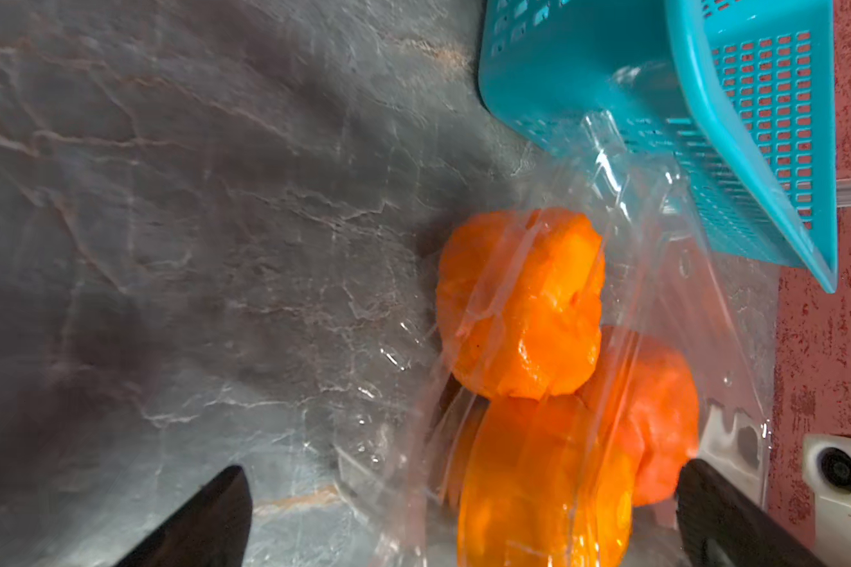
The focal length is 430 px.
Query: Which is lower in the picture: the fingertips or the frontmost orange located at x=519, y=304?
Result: The fingertips.
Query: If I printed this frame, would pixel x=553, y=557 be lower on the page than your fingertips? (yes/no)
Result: Yes.
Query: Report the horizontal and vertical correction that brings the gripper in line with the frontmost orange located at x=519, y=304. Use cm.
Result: Right by 1.7 centimetres / up by 0.8 centimetres.
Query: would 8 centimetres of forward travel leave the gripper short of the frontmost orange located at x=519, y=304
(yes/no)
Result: No.
